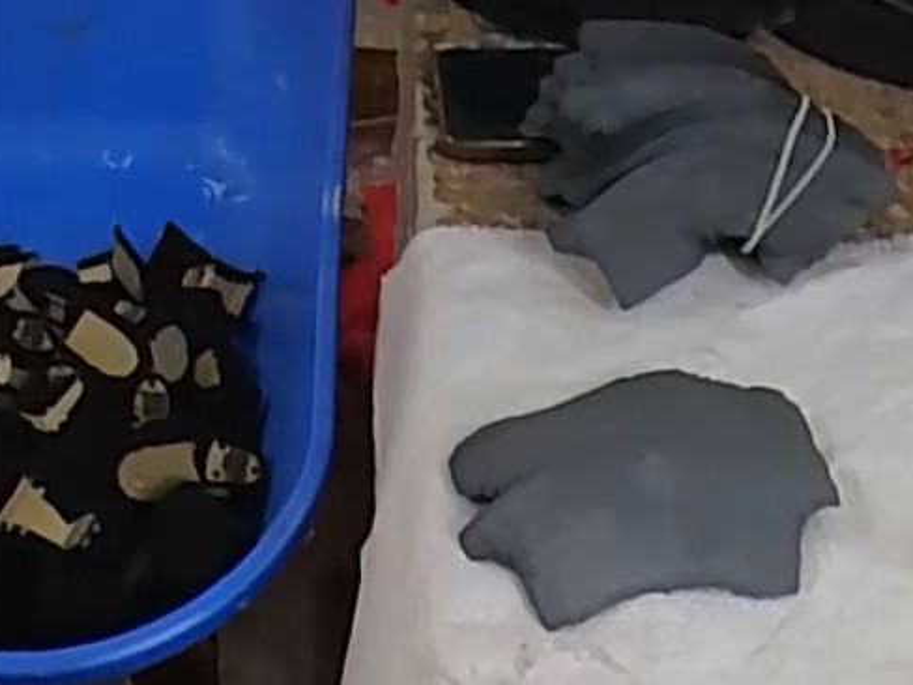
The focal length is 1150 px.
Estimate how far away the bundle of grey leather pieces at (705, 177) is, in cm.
47.4
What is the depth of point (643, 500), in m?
0.38
